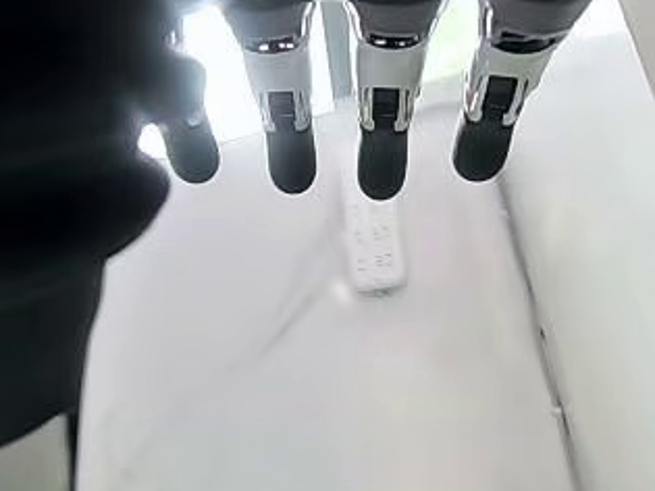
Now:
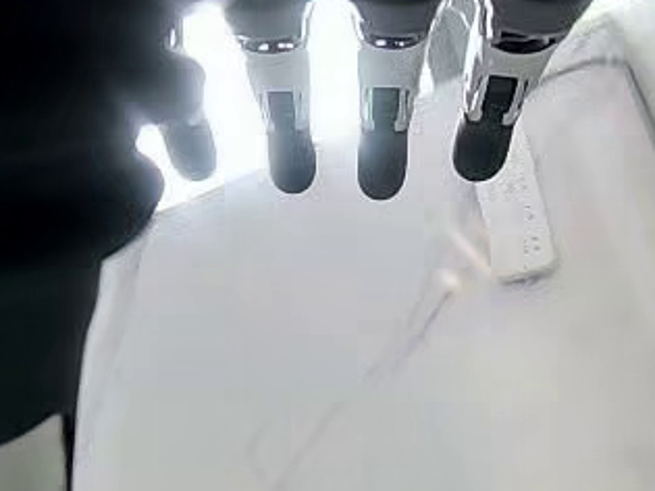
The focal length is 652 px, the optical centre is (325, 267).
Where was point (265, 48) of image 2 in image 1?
on the gripper
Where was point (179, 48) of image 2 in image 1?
on the gripper
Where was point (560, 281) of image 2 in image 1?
[406, 297]
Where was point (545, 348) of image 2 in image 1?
[388, 355]
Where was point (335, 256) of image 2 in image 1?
[208, 254]
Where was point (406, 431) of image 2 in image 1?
[257, 423]
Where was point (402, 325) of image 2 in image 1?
[264, 325]
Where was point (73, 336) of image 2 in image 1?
on the gripper
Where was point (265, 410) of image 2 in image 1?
[123, 397]
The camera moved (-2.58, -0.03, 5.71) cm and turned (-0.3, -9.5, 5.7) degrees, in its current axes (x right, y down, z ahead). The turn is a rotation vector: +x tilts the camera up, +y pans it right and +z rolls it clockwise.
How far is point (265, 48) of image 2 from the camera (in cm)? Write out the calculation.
Same point in image 1: it moves with the camera, so can't triangulate
Depth ≈ 14.4 cm
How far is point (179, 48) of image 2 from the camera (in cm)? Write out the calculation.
Same point in image 1: it moves with the camera, so can't triangulate
Depth ≈ 7.0 cm
